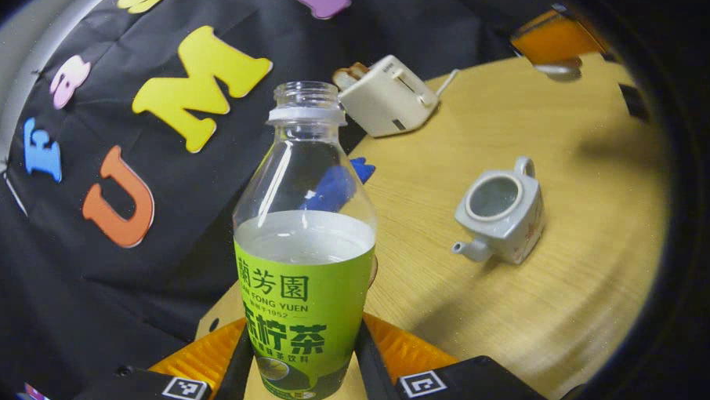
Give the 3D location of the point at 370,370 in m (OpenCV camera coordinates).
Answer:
(0.012, 0.086, 0.087)

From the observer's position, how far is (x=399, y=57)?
61.5cm

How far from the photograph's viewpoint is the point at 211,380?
0.198 feet

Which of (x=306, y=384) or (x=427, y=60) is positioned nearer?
(x=306, y=384)

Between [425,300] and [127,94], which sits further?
[127,94]

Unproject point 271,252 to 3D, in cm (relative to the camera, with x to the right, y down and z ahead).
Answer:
(-2.9, 2.1, 8.3)

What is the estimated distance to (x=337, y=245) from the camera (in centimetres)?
9.0

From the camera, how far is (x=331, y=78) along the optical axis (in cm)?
60.5

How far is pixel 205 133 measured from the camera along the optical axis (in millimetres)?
533

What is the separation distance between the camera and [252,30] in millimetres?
497

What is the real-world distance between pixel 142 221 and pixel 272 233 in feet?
2.350

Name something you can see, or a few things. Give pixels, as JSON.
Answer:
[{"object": "water bottle", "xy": [305, 257]}, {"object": "teapot", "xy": [501, 211]}, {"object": "counter", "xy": [581, 281]}]

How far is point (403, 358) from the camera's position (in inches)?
3.53

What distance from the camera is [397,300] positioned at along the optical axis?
0.246 metres

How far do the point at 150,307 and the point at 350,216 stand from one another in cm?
92.1

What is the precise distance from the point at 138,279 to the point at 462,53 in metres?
1.283

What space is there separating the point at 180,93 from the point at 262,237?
672 mm

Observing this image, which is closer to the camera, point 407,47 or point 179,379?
point 179,379
